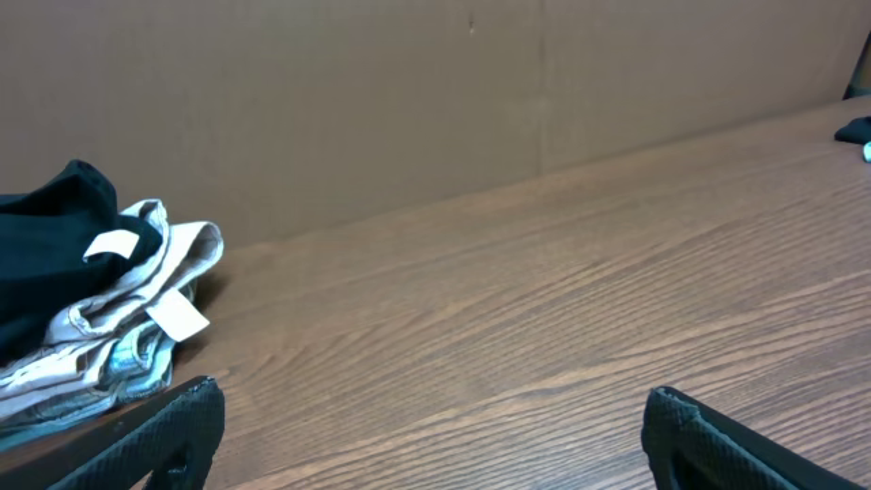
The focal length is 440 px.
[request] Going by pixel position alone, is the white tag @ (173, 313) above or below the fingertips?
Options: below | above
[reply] above
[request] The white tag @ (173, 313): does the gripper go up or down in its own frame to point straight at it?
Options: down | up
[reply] down
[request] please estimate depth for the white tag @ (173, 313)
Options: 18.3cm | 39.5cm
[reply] 39.5cm
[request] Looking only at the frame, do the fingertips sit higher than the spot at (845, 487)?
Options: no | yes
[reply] yes
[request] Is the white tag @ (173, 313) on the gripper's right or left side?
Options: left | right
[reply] left
